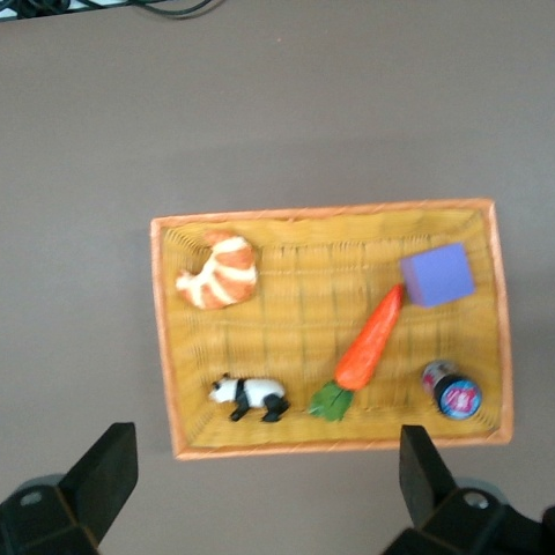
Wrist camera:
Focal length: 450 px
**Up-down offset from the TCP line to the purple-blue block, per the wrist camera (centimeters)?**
up 4.1

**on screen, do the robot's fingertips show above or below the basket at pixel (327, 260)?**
below

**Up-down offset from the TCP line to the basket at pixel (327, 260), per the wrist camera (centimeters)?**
up 5.4

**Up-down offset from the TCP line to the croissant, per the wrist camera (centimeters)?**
up 3.3

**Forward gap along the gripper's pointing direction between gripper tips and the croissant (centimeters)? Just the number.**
36.6

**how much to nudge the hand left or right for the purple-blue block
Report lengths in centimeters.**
right 16.9

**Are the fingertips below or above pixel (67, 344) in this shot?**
below

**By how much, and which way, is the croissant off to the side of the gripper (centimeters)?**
left 7.1

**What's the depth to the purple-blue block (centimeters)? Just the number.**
50.6

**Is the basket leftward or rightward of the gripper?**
right

